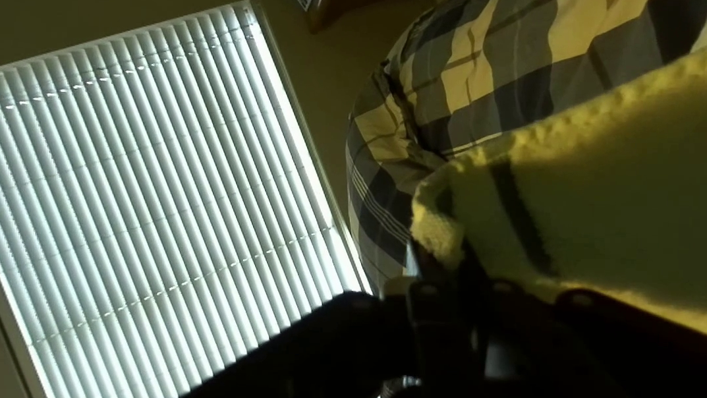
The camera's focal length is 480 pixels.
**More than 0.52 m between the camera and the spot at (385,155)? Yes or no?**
yes

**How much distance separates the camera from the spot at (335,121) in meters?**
Close to 1.79 m.

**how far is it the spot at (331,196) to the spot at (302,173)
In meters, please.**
~0.13 m

